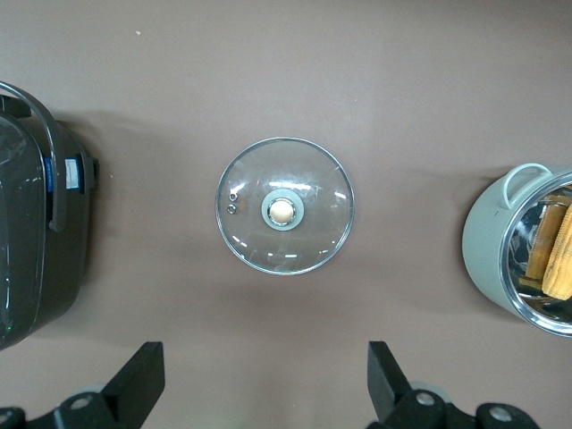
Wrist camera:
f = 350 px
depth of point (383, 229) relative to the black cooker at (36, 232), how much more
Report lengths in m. 0.135 meters
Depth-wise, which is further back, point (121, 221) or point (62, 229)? point (121, 221)
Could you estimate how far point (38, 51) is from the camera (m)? 0.583 meters
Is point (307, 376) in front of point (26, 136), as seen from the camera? no
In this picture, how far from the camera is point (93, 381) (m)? 0.657 meters
